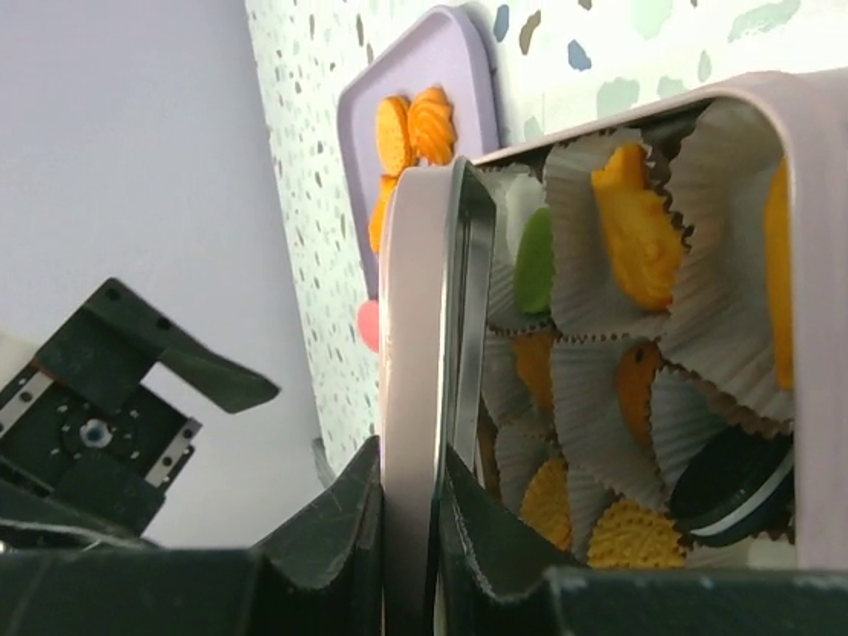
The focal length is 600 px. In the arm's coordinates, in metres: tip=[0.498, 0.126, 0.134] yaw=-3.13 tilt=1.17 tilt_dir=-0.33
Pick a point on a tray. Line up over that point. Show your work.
Tray: at (442, 49)
Spot straight below the gripper: (675, 371)
Error right in the picture ~ -0.213 m
Error up in the picture ~ 0.072 m
Picture right, in the arm's axes = (cos(yaw), sin(yaw)) = (cos(-3.13), sin(-3.13)) = (-1.000, -0.012)
Picture up, in the arm's axes = (-sin(yaw), cos(yaw)) = (0.012, -1.000)
Move = error right * picture right + error up * picture up = -0.213 * (-1.000, -0.012) + 0.072 * (0.012, -1.000) = (0.214, -0.069) m
Goal = tip + move = (0.498, 0.126) + (0.214, -0.069) = (0.712, 0.057) m
Length of the move = sqrt(0.214**2 + (-0.069)**2) = 0.225 m
Lined up already (within 0.02 m)? 0.225 >= 0.02, so no
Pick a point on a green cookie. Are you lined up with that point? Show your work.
Green cookie: at (534, 260)
Spot straight below the gripper: (675, 371)
Error right in the picture ~ -0.089 m
Error up in the picture ~ 0.002 m
Picture right, in the arm's axes = (cos(yaw), sin(yaw)) = (cos(-3.13), sin(-3.13)) = (-1.000, -0.012)
Picture up, in the arm's axes = (-sin(yaw), cos(yaw)) = (0.012, -1.000)
Move = error right * picture right + error up * picture up = -0.089 * (-1.000, -0.012) + 0.002 * (0.012, -1.000) = (0.089, -0.001) m
Goal = tip + move = (0.498, 0.126) + (0.089, -0.001) = (0.587, 0.125) m
Length of the move = sqrt(0.089**2 + (-0.001)**2) = 0.089 m
Lined up (within 0.02 m)? 0.089 >= 0.02, so no
